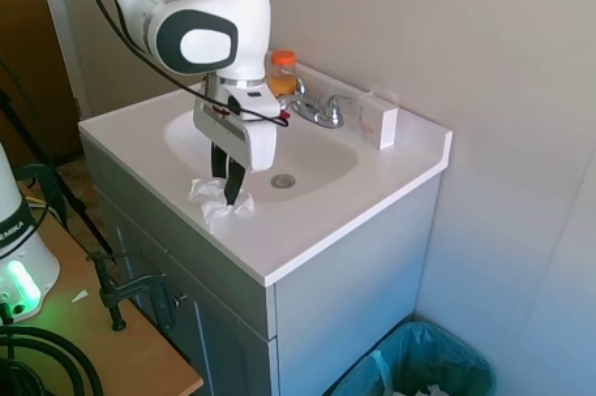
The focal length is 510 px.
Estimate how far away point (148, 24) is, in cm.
67.1
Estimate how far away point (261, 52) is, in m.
0.74
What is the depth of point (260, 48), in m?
0.74
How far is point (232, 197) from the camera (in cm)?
84.3
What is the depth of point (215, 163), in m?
0.85
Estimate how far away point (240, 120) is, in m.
0.74
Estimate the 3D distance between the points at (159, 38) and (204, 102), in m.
0.20
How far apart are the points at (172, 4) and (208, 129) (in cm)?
23.0
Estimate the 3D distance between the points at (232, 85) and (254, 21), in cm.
9.6
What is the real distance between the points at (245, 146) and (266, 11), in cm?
19.5
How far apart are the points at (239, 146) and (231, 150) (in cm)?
2.6
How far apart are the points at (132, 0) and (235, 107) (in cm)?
20.3
